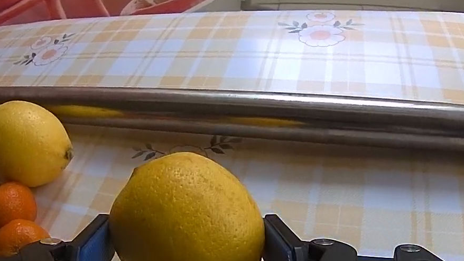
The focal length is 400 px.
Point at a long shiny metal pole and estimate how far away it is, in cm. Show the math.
Location: (231, 113)
Opposite edges: (234, 135), (237, 91)
Size in the image = √((237 - 234)² + (135 - 91)²) = 44 px
Actual size ≈ 2.5 cm
Distance = focal length · actual size / size in the image = 400 · 2.5 / 44 = 22.7 cm
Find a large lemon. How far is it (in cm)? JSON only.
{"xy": [186, 227], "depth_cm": 11.2}
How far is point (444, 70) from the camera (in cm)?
24.3
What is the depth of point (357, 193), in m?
0.19
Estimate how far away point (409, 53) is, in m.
0.27
